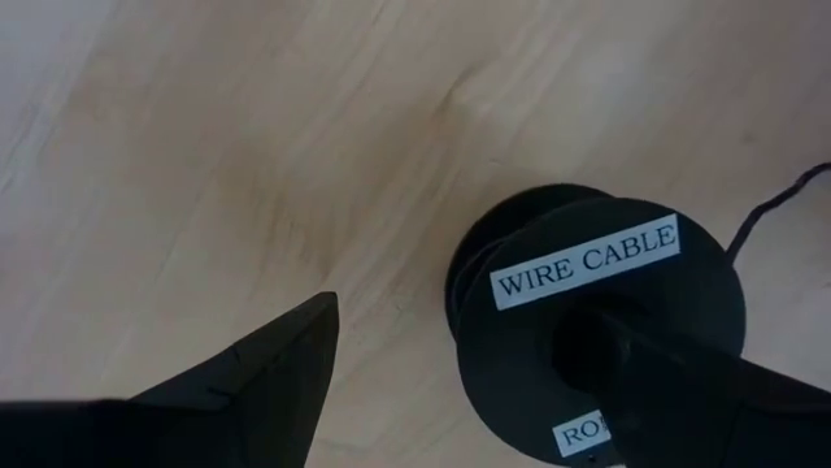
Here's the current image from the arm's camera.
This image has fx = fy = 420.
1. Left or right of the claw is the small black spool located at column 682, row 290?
I'd say right.
